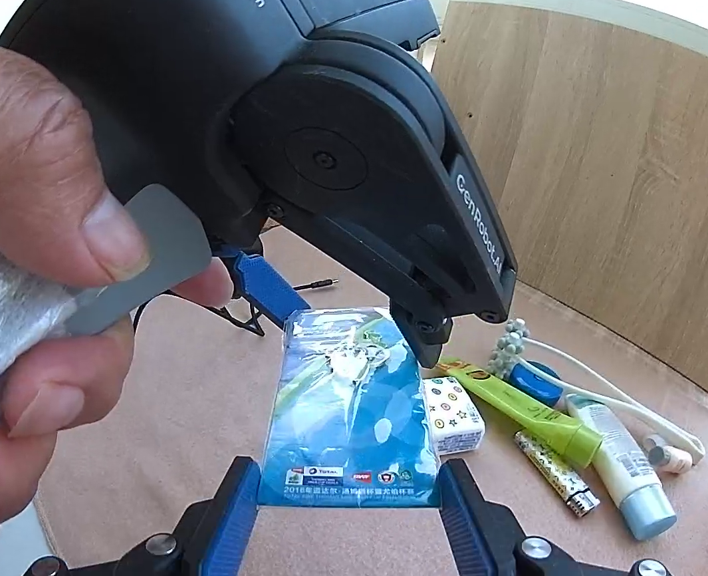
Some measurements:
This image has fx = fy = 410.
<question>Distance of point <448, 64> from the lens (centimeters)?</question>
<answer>Around 57.4 centimeters.</answer>
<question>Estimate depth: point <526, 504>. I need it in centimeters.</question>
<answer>Around 22.5 centimeters.</answer>
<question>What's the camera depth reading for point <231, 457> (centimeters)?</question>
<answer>Around 24.0 centimeters.</answer>
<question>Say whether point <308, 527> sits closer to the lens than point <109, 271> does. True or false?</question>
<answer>False.</answer>
